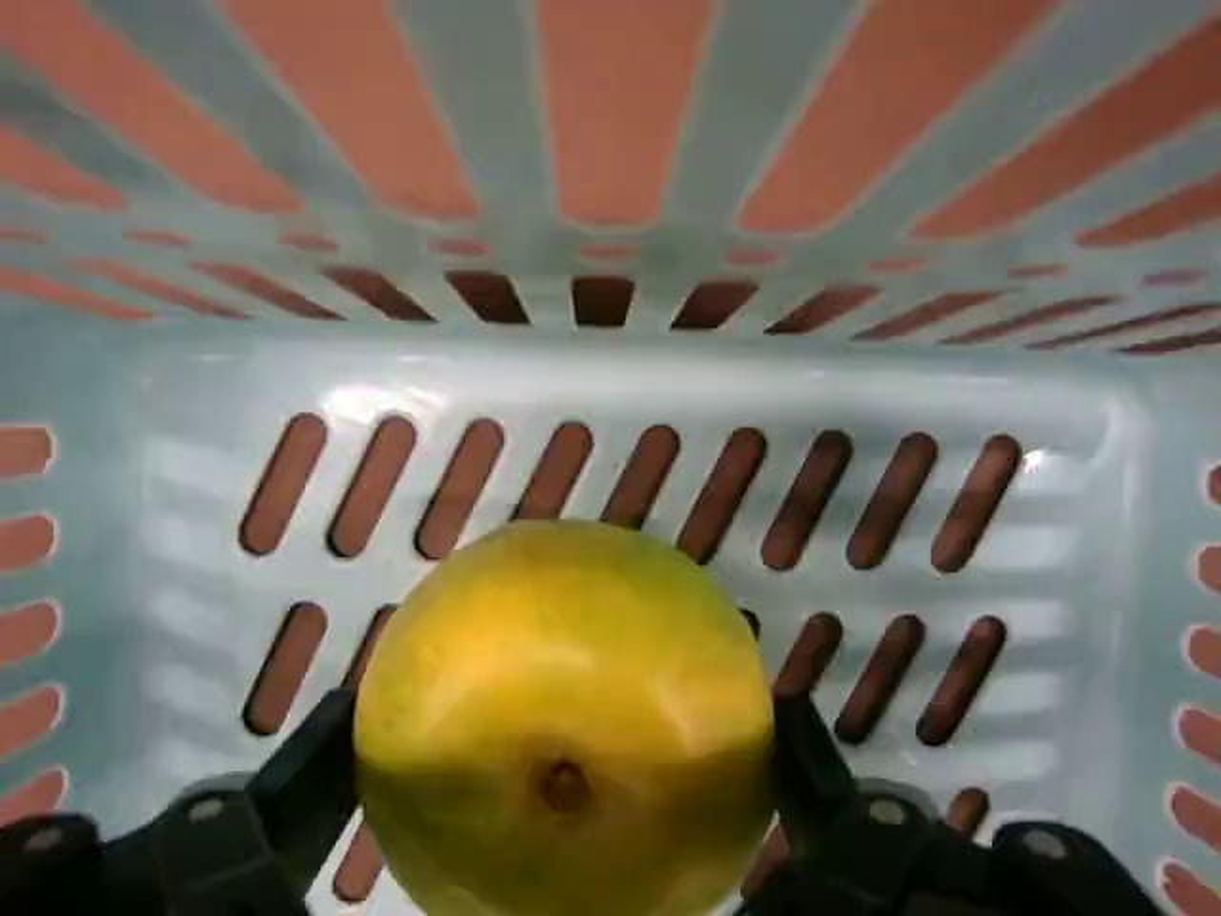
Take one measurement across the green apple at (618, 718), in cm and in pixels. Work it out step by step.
Real span ≈ 7.1 cm
Edge pixels: (353, 718), (771, 718)
Span in pixels = 771 − 353 = 418 px
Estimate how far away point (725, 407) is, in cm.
18.5
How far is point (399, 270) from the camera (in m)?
0.11
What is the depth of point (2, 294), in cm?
12.9
